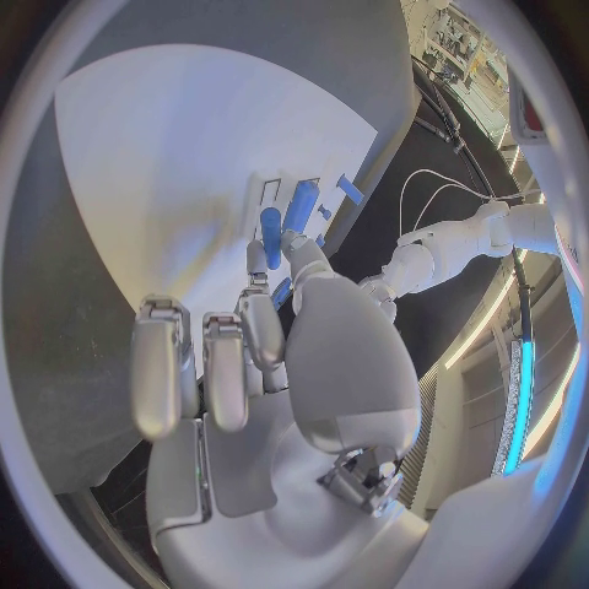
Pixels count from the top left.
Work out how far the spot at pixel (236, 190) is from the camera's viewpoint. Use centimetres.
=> 11.3 cm
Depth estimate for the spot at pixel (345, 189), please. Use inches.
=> 9.1 in
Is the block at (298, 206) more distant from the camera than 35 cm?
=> no
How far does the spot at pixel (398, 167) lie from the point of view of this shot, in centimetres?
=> 51.8 cm
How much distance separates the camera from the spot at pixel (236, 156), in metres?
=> 0.093 m
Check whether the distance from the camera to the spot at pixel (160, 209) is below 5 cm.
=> no
